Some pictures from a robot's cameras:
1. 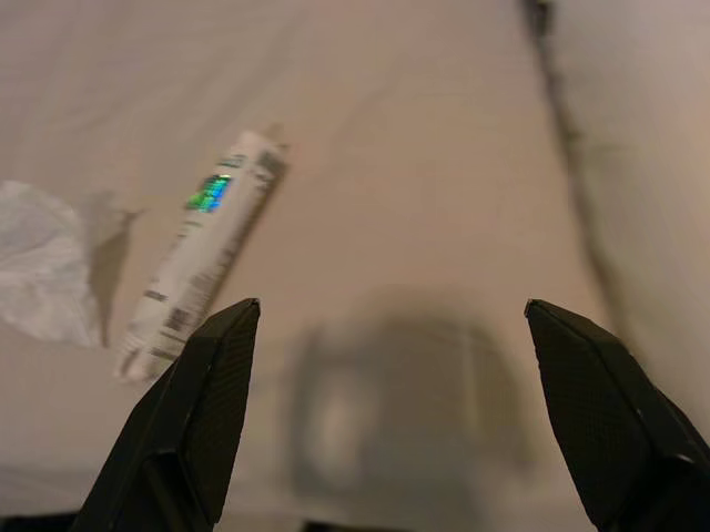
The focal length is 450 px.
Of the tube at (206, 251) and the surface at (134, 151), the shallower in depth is the tube at (206, 251).
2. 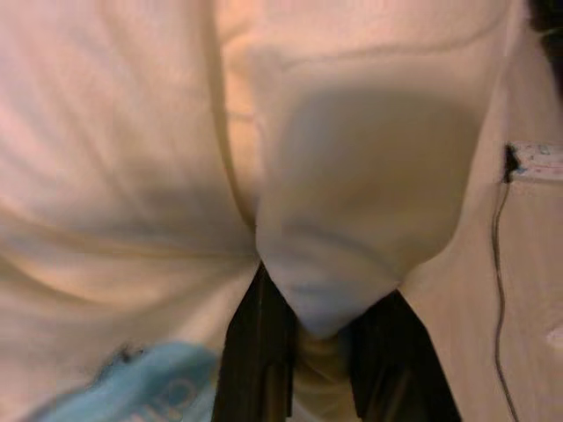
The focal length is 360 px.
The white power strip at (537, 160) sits 57.1 centimetres from the camera.
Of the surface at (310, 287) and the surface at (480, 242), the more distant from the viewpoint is the surface at (480, 242).
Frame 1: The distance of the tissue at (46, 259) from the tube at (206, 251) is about 8.0 centimetres.
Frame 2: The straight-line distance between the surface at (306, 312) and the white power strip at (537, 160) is 65.5 centimetres.
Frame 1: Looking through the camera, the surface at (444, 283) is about 18.9 centimetres away.
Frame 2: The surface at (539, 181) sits 56.8 centimetres from the camera.
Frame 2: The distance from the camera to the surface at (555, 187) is 56.6 centimetres.
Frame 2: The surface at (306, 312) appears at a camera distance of 7.1 centimetres.
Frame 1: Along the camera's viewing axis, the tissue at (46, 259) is 21.8 centimetres out.
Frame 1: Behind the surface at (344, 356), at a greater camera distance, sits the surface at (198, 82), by 10.2 centimetres.
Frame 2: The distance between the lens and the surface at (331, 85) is 7.5 centimetres.
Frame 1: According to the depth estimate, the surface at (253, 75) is 28.0 centimetres from the camera.
